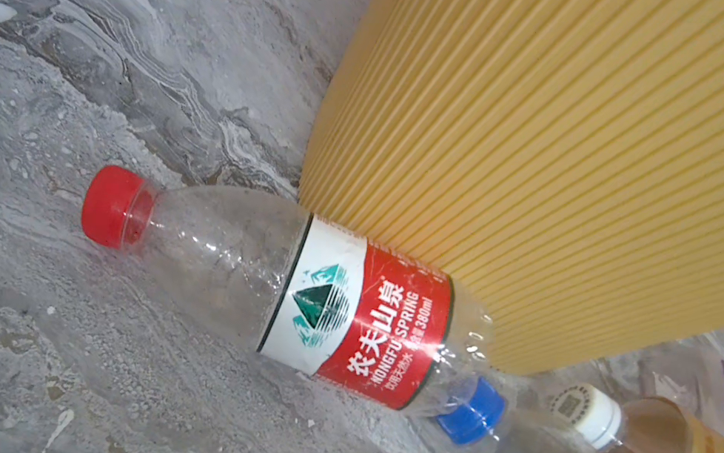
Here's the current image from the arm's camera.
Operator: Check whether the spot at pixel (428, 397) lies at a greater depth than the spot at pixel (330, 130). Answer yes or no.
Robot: No.
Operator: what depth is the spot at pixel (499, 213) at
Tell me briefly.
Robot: Roughly 20 cm.
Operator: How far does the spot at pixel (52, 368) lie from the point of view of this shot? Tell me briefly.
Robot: Estimated at 18 cm.
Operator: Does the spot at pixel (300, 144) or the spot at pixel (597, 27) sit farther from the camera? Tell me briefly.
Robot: the spot at pixel (300, 144)
